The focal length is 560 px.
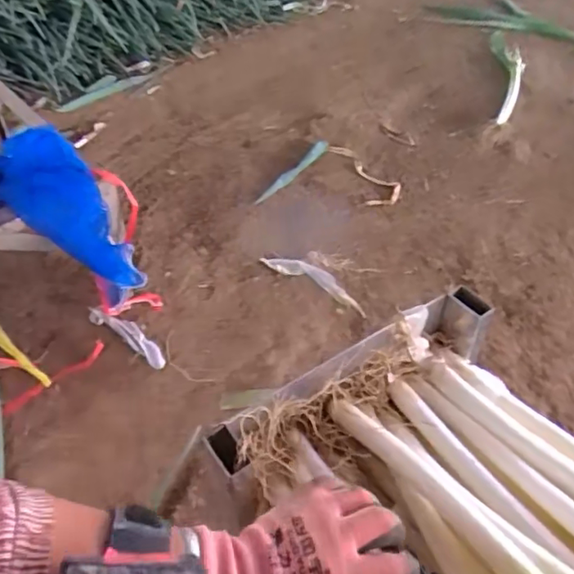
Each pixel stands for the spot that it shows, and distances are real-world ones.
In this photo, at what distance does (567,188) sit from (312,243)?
1.944 ft

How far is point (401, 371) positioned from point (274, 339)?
0.405m

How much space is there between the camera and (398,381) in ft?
1.723

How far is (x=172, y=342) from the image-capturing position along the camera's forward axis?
926mm

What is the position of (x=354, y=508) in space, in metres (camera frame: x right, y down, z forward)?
(0.044, 0.145, 0.377)

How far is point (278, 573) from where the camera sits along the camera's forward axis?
340 mm

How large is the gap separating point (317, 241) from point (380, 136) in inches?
15.17

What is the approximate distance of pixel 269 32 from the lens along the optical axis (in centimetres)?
179.7

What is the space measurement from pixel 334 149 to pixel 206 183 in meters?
0.309

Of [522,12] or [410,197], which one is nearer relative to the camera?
[410,197]

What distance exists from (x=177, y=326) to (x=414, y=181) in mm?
624

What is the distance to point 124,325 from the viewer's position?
0.935 meters

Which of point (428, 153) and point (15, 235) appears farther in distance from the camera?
point (428, 153)

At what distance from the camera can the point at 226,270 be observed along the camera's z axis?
41.11 inches

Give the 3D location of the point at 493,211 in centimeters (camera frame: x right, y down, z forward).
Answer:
(43.2, -15.9, 115.1)

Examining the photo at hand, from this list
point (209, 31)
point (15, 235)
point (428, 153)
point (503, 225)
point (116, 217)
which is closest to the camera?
point (15, 235)

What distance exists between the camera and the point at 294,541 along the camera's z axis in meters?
0.354

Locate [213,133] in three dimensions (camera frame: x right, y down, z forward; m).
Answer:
(-0.178, -0.372, 1.325)

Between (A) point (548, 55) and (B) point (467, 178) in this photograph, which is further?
(A) point (548, 55)

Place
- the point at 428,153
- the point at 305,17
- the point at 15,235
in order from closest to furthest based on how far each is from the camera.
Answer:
the point at 15,235
the point at 428,153
the point at 305,17

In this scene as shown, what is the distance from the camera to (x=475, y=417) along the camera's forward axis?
1.657ft

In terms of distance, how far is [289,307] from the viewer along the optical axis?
38.87 inches

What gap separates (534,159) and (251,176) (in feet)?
2.151
